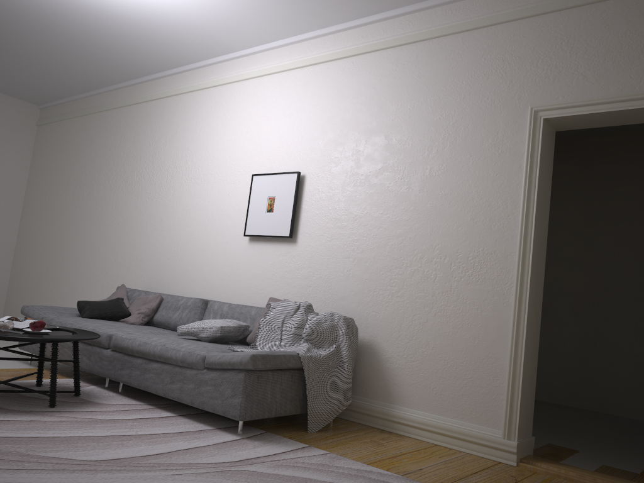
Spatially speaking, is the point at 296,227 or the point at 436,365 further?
the point at 296,227

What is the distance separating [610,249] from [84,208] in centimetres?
636

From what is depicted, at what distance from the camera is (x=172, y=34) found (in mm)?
5333

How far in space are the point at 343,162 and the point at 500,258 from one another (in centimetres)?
158

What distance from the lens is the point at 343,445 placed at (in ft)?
11.1

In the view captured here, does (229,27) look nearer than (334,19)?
No

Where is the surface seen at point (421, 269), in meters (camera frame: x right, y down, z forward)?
(0.55, 0.20, 3.97)

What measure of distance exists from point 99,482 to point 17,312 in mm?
6410

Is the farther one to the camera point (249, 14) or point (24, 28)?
point (24, 28)

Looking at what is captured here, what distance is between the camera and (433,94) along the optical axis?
13.6ft

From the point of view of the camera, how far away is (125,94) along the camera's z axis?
6.83 metres

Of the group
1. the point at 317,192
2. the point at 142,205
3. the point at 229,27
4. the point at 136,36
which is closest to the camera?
the point at 317,192

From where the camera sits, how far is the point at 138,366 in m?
3.87

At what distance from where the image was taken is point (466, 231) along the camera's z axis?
3803 mm

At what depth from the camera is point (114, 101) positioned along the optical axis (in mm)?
6958

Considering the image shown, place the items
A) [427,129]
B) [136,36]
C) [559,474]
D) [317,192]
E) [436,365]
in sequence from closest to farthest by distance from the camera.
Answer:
[559,474], [436,365], [427,129], [317,192], [136,36]

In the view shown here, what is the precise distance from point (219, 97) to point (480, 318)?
3.58m

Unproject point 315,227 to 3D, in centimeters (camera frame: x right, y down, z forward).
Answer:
(-24, -12, 463)

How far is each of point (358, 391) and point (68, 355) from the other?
2.34 meters

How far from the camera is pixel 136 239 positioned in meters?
6.19

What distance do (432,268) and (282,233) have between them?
145cm

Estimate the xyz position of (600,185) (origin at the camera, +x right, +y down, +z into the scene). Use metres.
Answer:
(3.02, -0.66, 6.55)

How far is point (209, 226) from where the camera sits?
5464mm
